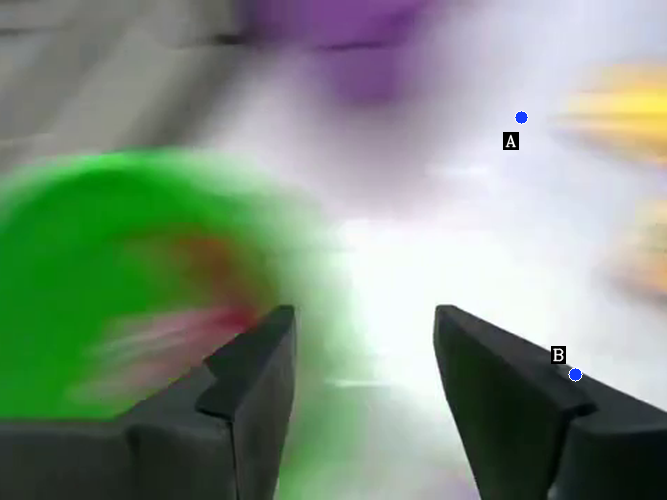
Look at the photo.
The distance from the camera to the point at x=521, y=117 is 32.4 cm.
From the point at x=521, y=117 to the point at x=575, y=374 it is 29.4 cm.
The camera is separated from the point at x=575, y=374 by 7.0 cm.
